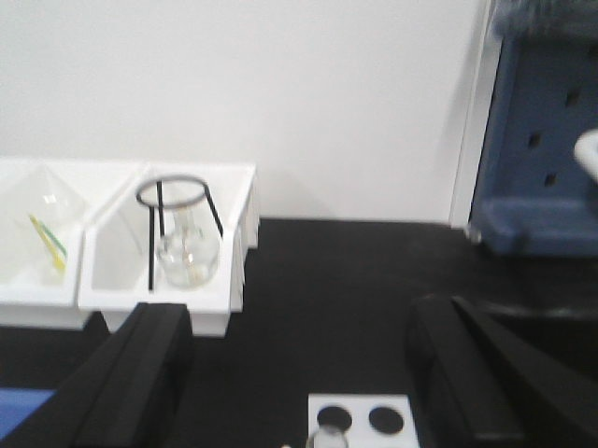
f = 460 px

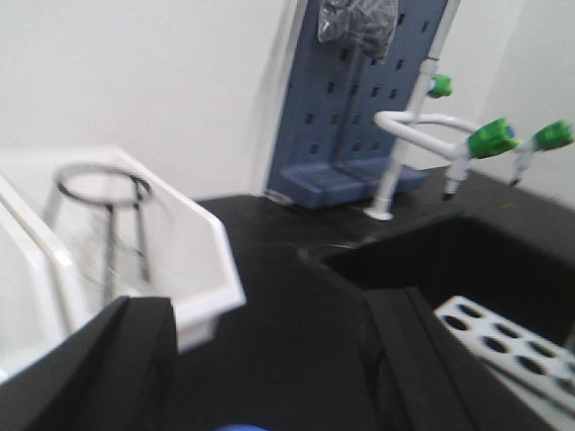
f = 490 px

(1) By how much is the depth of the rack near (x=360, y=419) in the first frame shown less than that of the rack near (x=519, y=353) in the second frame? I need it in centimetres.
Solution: 10.6
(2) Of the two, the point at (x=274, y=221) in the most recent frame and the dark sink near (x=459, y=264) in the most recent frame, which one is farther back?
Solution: dark sink near (x=459, y=264) in the most recent frame
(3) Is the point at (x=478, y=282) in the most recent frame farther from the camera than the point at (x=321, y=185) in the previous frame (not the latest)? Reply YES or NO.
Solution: YES
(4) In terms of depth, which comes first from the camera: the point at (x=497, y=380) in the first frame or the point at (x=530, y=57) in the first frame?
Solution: point at (x=497, y=380) in the first frame
